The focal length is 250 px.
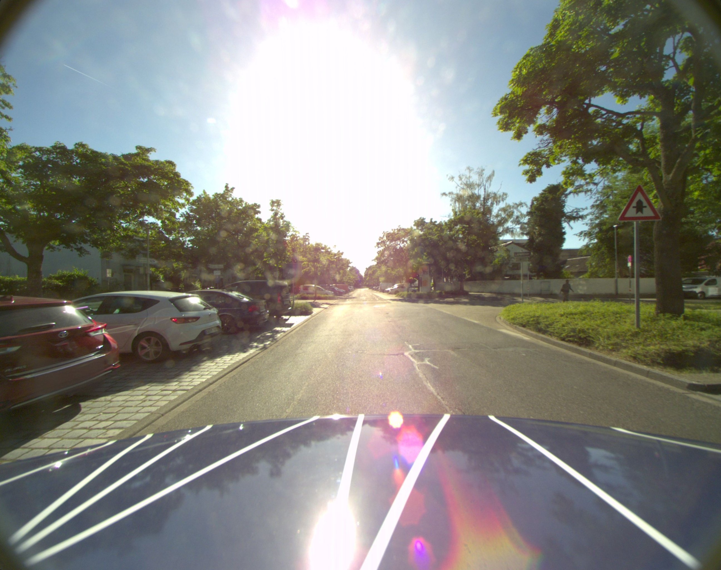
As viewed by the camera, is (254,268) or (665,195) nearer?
(665,195)

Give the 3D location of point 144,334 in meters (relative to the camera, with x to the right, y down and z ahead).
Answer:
(-4.32, 0.93, 5.03)

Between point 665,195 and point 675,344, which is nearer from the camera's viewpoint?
point 675,344

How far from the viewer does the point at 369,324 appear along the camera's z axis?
10.6m

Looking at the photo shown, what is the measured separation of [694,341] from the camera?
4.84m

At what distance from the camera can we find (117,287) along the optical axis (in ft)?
77.4

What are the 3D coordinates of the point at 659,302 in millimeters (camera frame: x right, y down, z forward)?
(6781, 330, 5764)

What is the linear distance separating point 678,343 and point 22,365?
10058 millimetres

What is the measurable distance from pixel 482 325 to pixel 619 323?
389cm

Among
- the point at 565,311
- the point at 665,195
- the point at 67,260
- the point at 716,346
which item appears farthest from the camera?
the point at 67,260

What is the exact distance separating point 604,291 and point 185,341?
35.4 m

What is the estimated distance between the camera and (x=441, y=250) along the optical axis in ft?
81.3

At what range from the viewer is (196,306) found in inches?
236

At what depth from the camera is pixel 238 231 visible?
78.1 feet

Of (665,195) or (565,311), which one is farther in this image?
(565,311)

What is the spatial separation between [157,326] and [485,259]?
1396 inches

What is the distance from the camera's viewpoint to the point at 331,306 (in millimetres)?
19866

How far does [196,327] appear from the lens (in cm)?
553

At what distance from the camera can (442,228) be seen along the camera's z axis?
2722 centimetres

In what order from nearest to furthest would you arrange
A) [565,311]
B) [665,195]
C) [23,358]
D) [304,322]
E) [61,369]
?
[23,358] < [61,369] < [665,195] < [565,311] < [304,322]

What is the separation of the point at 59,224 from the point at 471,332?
16.8 metres

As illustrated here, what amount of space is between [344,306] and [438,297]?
11854 millimetres

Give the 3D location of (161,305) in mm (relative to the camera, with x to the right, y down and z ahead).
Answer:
(-4232, 378, 5344)
